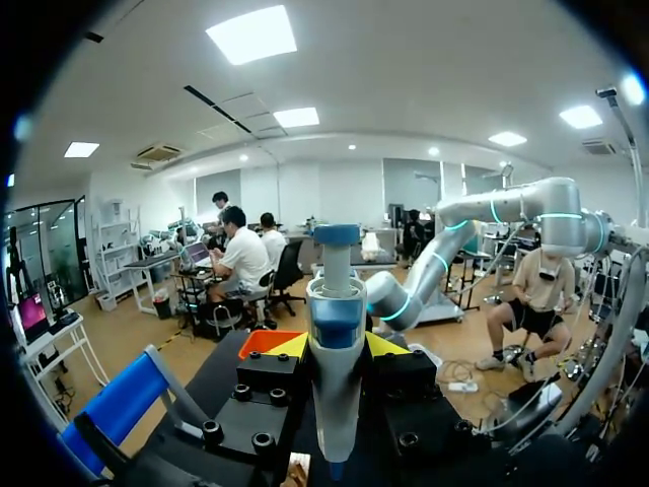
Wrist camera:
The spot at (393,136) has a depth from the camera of 3.36 m.
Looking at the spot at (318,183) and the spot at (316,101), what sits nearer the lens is the spot at (316,101).
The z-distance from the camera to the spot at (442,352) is 1.61 m.
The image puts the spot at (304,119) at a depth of 2.67 m.
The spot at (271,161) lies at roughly 4.76 m from the camera.
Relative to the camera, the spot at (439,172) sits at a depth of 5.04 m.
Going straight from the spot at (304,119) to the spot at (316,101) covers 0.48 m.
